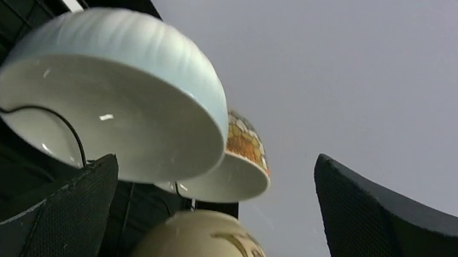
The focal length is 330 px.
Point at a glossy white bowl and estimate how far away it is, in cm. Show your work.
Pixel: (140, 94)
Opposite edges: (29, 33), (224, 149)
Apparent size = sqrt((224 - 29)^2 + (149 - 33)^2) = 227 px
Real size ≈ 10.2 cm
Depth = focal length * real size / apparent size = 330 * 10.2 / 227 = 14.8 cm
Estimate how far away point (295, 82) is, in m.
0.430
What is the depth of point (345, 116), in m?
0.426
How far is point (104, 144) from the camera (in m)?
0.198
